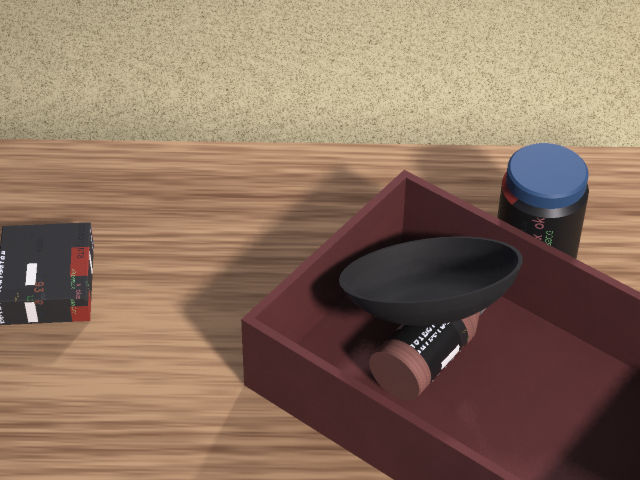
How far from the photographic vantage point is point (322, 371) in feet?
3.42

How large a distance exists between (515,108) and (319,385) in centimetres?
138.5

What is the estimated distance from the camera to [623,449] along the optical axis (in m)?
1.08

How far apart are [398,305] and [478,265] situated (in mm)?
118

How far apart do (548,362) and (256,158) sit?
0.33 m

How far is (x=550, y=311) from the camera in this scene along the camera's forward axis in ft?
3.80

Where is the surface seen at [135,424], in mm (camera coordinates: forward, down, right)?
(1097, 135, -135)

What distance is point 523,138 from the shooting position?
7.608 feet

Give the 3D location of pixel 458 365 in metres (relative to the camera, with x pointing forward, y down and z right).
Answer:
(1.135, 0.095, 0.105)

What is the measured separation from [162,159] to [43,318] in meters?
0.20

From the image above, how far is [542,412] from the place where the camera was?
110.4cm

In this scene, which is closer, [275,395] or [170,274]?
[275,395]

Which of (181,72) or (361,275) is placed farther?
(181,72)

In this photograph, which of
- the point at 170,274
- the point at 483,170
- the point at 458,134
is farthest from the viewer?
the point at 458,134

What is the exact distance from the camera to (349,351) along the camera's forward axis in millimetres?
1144

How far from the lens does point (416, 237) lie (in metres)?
1.21

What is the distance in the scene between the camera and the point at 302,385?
1069 millimetres
